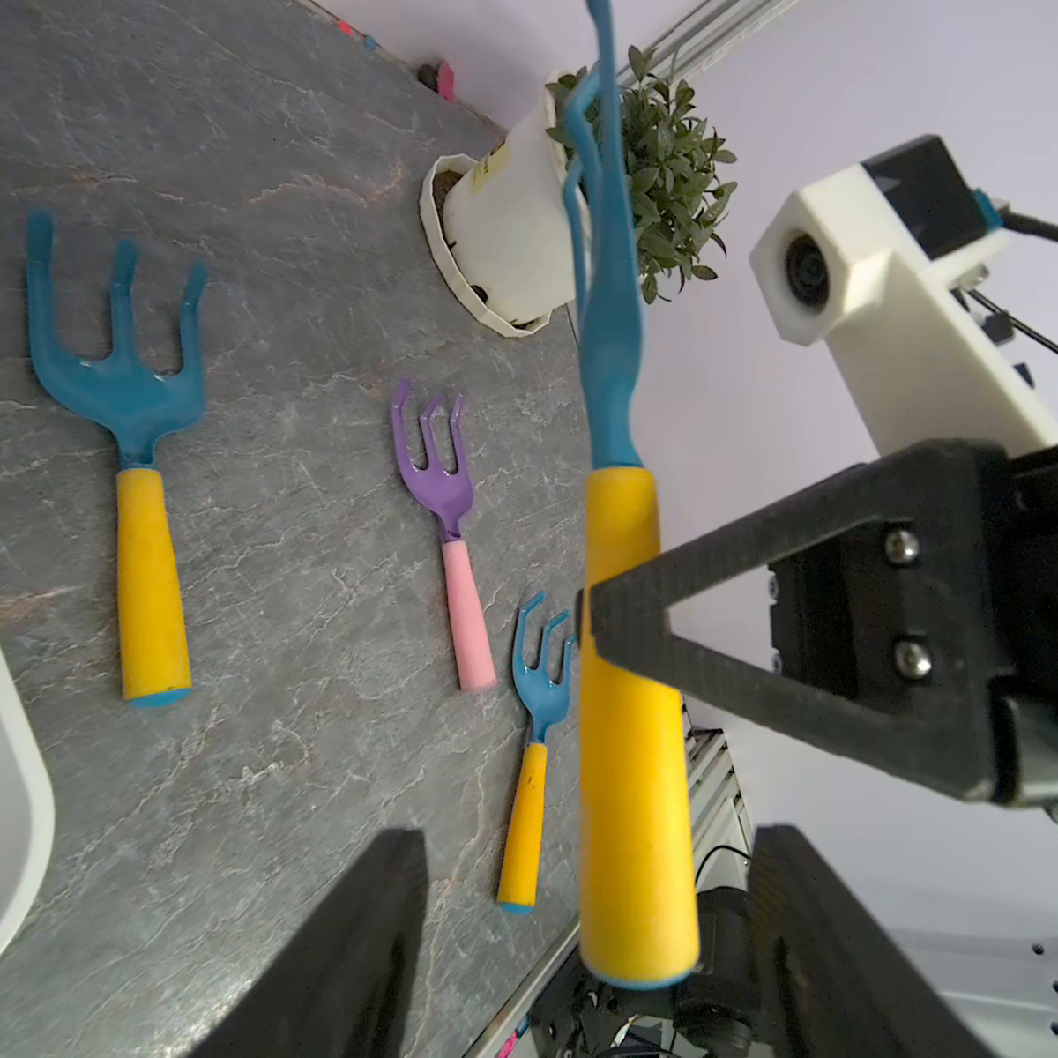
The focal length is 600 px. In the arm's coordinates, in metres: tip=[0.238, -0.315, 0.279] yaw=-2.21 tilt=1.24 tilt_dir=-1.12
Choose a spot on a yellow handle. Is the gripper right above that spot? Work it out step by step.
Yellow handle: at (151, 604)
Spot straight below the gripper: (37, 875)
Gap right in the picture ≈ -0.001 m
Gap up in the picture ≈ 0.099 m
Picture right, in the arm's axes = (cos(yaw), sin(yaw)) = (cos(-2.21), sin(-2.21)) = (-0.597, -0.803)
Picture up, in the arm's axes = (-sin(yaw), cos(yaw)) = (0.803, -0.597)
Move = gap right × picture right + gap up × picture up = -0.001 × (-0.597, -0.803) + 0.099 × (0.803, -0.597) = (0.080, -0.058) m
Goal = tip + move = (0.238, -0.315) + (0.080, -0.058) = (0.318, -0.373) m
Distance to move = √(0.080² + (-0.058)²) = 0.099 m
Lined up (within 0.02 m)? 0.099 ≥ 0.02, so no
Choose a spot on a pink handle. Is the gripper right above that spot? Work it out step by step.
Pink handle: at (474, 663)
Spot straight below the gripper: (37, 875)
Gap right in the picture ≈ 0.195 m
Gap up in the picture ≈ 0.123 m
Picture right, in the arm's axes = (cos(yaw), sin(yaw)) = (cos(-2.21), sin(-2.21)) = (-0.597, -0.803)
Picture up, in the arm's axes = (-sin(yaw), cos(yaw)) = (0.803, -0.597)
Move = gap right × picture right + gap up × picture up = 0.195 × (-0.597, -0.803) + 0.123 × (0.803, -0.597) = (-0.018, -0.230) m
Goal = tip + move = (0.238, -0.315) + (-0.018, -0.230) = (0.220, -0.545) m
Distance to move = √((-0.018)² + (-0.230)²) = 0.231 m
Lined up (within 0.02 m)? 0.231 ≥ 0.02, so no
